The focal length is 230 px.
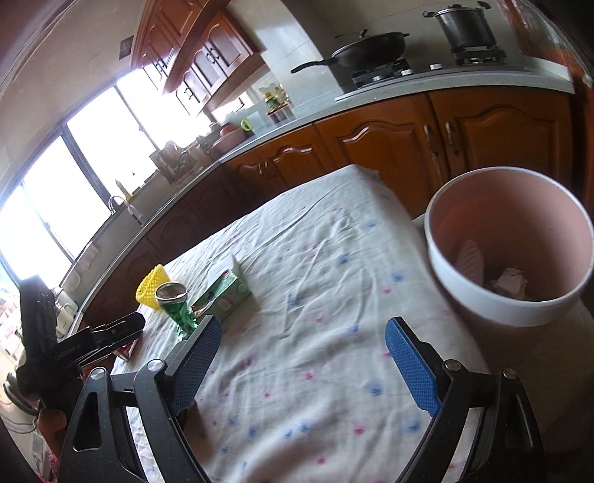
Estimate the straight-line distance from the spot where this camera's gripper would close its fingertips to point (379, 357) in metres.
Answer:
0.078

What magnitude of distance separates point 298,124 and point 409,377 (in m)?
0.937

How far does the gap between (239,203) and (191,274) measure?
1.176 m

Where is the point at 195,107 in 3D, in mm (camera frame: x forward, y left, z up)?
(1507, 905, 1258)

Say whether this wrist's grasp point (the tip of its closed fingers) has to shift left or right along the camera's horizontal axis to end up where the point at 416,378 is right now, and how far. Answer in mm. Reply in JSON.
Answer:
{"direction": "right", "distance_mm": 46}

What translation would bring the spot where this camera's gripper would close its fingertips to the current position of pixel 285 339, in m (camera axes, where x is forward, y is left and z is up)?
(0.090, 0.017, -0.048)

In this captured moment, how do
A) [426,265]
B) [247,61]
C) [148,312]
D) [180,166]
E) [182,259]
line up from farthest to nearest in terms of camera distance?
[180,166] → [247,61] → [182,259] → [148,312] → [426,265]

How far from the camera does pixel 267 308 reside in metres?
0.266

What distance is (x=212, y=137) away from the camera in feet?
5.730

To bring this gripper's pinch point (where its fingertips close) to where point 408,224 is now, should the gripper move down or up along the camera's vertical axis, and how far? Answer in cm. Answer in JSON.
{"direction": "up", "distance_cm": 7.5}

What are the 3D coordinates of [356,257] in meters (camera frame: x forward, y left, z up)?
(0.253, -0.061, -0.003)

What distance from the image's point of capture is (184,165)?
1.560m

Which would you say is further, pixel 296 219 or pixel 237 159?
pixel 237 159

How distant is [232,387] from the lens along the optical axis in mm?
203

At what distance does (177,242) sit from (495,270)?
154.5cm

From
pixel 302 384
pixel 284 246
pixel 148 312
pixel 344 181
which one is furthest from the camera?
pixel 148 312

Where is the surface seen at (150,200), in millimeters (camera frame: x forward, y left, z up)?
(1498, 1204, 437)

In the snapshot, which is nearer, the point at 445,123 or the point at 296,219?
the point at 296,219

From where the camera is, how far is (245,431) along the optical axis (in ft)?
0.514

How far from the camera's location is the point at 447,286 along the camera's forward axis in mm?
168

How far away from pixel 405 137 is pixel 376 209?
48.9cm

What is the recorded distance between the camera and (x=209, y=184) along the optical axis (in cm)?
141.8

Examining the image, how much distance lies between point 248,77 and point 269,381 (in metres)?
1.888

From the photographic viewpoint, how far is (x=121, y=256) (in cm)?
109.7

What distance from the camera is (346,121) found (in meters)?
0.685

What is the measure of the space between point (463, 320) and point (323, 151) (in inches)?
33.74

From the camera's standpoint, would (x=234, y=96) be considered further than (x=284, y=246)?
Yes
